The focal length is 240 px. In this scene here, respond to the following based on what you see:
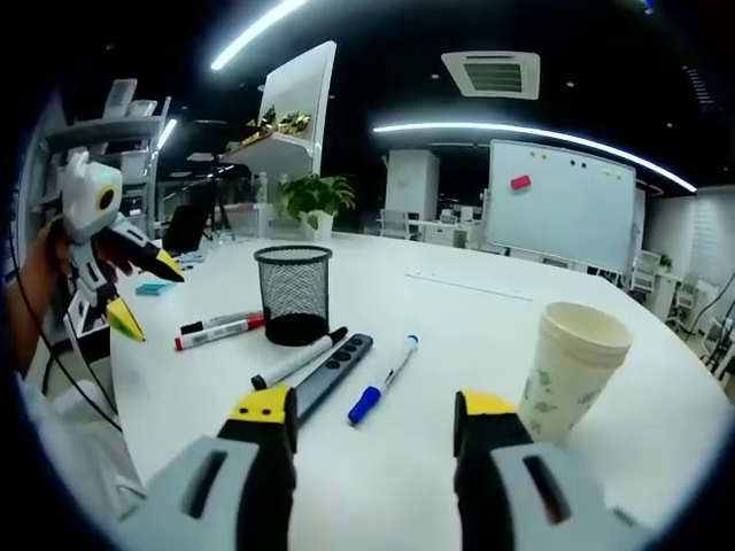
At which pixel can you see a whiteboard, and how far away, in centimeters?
(559, 208), 94.8 centimeters

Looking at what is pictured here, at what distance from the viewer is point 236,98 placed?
2.37m

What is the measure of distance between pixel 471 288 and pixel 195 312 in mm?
518

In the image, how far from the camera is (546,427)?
0.11 m

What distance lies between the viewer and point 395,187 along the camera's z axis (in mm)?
5609

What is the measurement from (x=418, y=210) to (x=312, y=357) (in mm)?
5582

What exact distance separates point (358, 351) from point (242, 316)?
165 mm

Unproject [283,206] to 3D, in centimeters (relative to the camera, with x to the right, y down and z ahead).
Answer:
(-45.2, -33.3, 105.2)

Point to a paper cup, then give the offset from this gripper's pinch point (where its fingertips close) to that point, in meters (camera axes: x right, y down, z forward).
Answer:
(571,369), offset (0.099, -0.002, -0.029)

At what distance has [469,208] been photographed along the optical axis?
16.439ft

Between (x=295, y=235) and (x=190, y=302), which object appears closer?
(x=190, y=302)

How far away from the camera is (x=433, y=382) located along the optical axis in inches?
8.12

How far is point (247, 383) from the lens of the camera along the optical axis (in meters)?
0.18

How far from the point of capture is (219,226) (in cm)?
104.7

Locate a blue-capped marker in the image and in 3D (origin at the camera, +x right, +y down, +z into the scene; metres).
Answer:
(383, 379), at (0.004, 0.094, 0.207)

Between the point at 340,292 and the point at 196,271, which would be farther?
the point at 196,271

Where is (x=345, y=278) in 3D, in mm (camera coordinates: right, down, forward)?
(-72, 4, 521)

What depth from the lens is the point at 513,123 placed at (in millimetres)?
2712

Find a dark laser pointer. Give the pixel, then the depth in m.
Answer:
[332, 373], 0.192 m

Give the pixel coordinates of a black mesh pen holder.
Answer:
(293, 293)

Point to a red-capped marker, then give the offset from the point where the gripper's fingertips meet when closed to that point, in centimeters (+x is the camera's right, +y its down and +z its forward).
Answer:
[218,334], offset (-19.8, 1.3, 10.5)

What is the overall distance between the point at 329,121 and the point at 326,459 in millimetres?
4535
